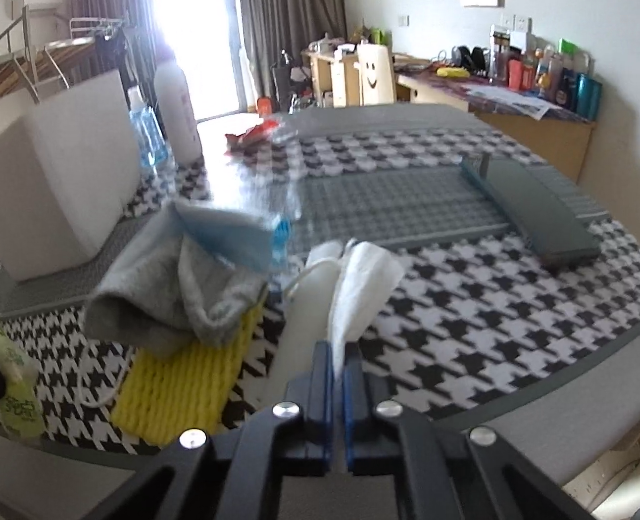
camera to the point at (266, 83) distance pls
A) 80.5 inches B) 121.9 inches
B
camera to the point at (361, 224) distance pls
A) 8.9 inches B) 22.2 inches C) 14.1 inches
A
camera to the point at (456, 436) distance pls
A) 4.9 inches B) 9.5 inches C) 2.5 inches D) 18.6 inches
C
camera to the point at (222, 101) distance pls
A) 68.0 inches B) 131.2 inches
B
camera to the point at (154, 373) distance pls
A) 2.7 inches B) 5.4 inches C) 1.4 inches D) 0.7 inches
B
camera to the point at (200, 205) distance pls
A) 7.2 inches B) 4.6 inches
A
